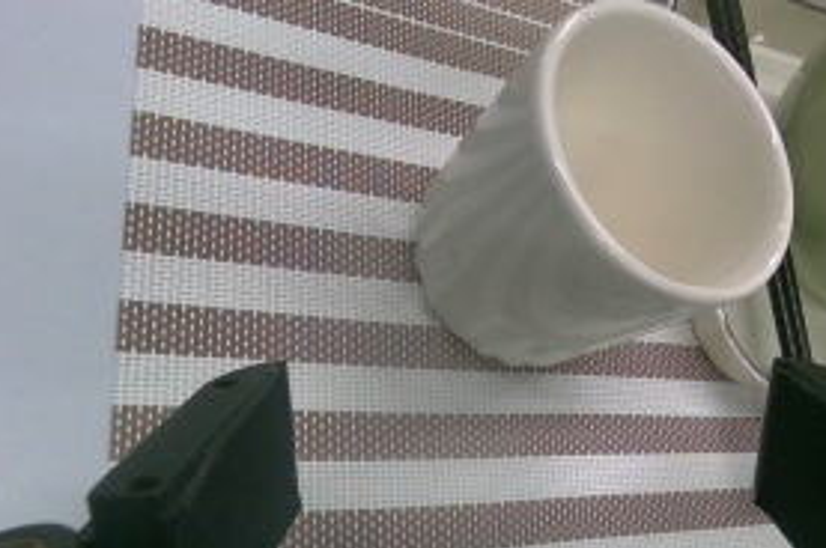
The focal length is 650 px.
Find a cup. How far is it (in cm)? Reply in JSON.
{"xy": [672, 156], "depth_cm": 15.3}
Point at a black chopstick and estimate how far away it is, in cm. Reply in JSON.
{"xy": [791, 326], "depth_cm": 19.3}
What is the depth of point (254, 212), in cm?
15.4
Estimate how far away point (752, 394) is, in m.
0.213
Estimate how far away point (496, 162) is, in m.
0.122
